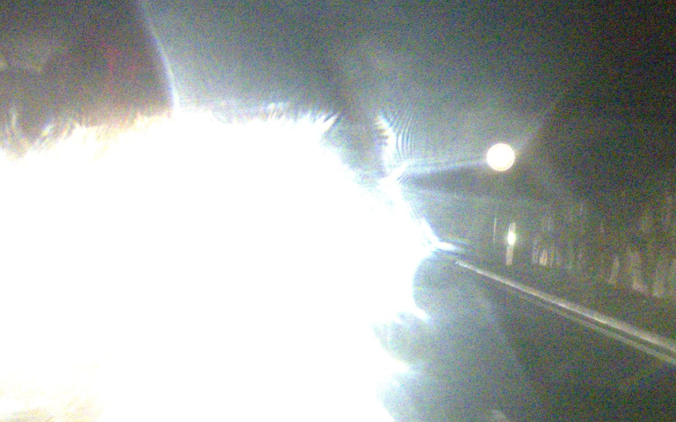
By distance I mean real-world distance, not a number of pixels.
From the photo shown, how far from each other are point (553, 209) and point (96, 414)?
2841 cm

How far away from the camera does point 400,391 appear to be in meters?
14.4

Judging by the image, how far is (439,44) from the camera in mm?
40227

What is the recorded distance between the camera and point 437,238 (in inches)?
1591

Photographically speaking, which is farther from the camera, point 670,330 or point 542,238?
point 542,238

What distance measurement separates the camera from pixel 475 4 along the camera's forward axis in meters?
40.2

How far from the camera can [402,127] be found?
40332 millimetres

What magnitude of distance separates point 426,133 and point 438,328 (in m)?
4.35

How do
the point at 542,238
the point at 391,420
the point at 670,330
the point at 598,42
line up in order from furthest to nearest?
1. the point at 598,42
2. the point at 542,238
3. the point at 670,330
4. the point at 391,420

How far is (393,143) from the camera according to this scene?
40540mm

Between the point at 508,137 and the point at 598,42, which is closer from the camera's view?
the point at 508,137

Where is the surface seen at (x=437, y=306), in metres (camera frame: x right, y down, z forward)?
(2.23, 2.12, 40.40)

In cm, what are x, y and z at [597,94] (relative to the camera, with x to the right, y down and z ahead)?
(691, -309, 4812)

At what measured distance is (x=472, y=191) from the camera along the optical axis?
40380 mm

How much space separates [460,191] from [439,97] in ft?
7.06

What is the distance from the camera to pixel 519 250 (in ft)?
132

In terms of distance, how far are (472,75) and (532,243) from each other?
5424 millimetres

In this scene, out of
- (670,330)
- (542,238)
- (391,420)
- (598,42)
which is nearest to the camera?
(391,420)

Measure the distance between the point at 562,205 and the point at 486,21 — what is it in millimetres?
9608

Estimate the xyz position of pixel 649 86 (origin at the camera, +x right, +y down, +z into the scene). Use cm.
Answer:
(728, -289, 4213)

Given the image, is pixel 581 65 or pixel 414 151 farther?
pixel 581 65

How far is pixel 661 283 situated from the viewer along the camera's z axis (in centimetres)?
2500

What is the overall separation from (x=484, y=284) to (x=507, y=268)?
66 cm
